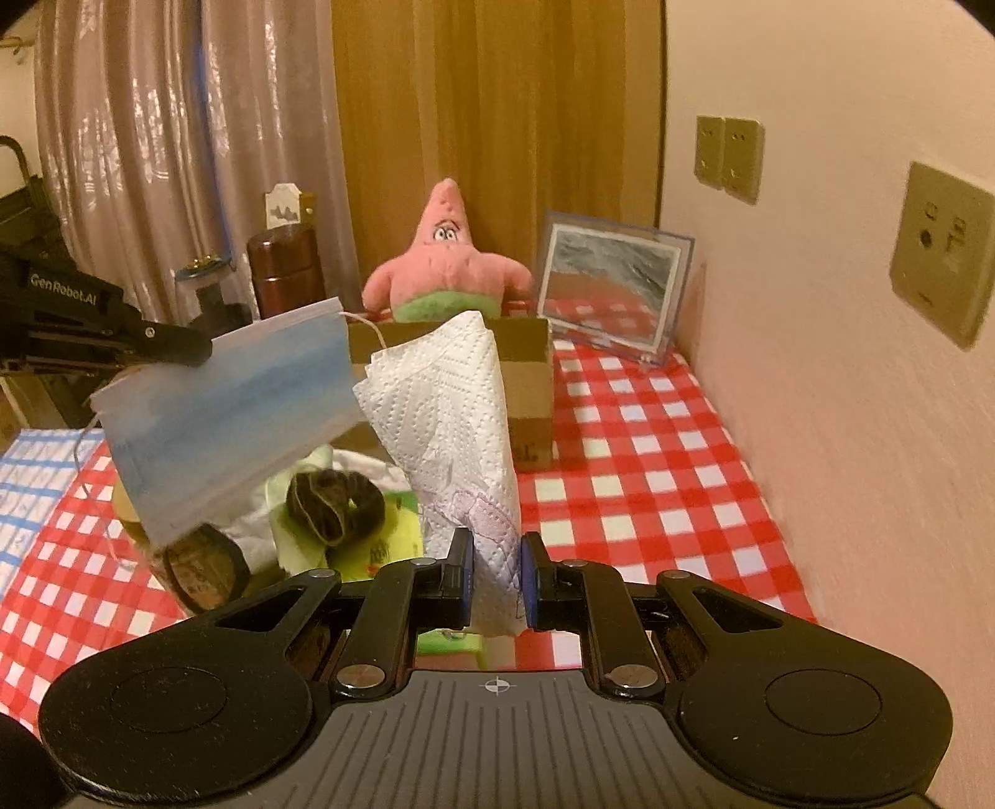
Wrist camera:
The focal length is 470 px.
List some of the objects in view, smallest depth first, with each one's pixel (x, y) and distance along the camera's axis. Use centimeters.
1. beige wall outlet: [744, 139], 37.0 cm
2. beige wall outlet: [710, 130], 43.8 cm
3. dark brown canister: [284, 260], 58.2 cm
4. clear picture frame: [619, 289], 58.6 cm
5. pink starfish plush toy: [442, 275], 59.6 cm
6. cardboard box: [523, 344], 60.0 cm

